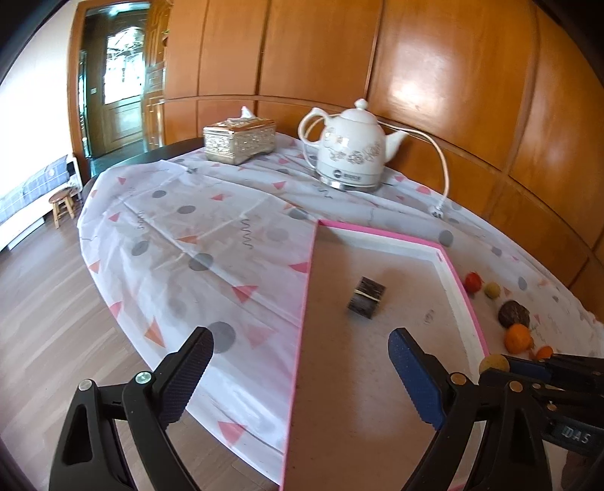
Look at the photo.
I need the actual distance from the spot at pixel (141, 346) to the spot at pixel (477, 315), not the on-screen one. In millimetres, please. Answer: Roughly 404 mm in a straight line.
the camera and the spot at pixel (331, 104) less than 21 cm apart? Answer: no
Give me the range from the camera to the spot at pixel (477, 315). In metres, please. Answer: That's 0.237 m.
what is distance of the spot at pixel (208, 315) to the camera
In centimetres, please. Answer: I'd estimate 20.0 cm.
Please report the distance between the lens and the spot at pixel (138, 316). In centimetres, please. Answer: About 20.2 cm.
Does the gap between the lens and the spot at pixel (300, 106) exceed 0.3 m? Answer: yes
